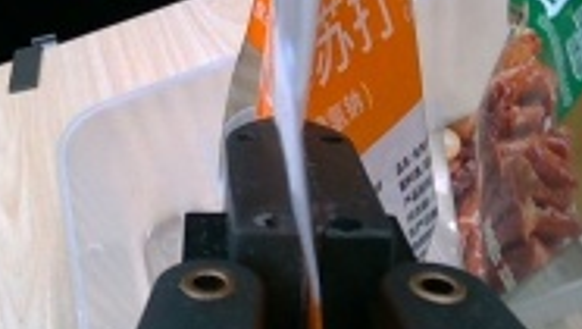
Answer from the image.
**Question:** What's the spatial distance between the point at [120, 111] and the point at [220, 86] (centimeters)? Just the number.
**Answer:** 5.1

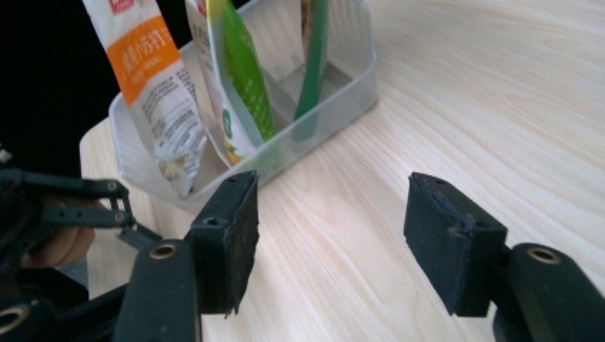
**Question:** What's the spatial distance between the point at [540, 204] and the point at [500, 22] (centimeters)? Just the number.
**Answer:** 20.4

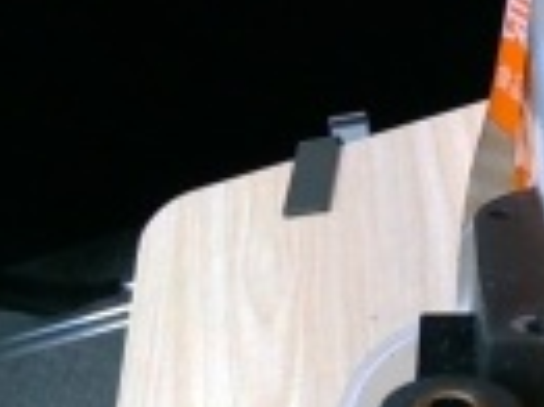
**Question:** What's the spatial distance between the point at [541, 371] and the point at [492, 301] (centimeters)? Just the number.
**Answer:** 0.9

